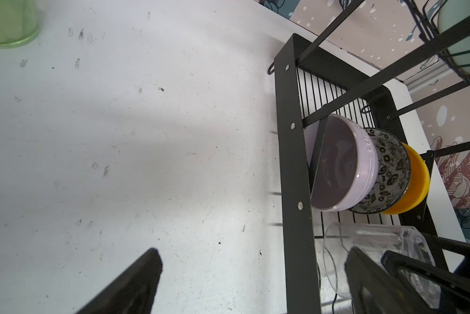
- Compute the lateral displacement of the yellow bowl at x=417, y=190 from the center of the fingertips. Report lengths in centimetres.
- right by 23.1 cm
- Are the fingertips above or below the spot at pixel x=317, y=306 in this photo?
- above
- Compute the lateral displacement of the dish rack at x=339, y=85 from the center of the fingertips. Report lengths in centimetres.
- right by 19.6 cm
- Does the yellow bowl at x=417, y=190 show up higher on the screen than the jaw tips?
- yes
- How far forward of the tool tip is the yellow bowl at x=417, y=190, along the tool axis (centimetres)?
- 14.8 cm
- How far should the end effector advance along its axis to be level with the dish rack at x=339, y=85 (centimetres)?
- 36.5 cm
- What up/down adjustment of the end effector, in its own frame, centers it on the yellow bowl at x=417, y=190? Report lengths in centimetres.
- down by 8.2 cm
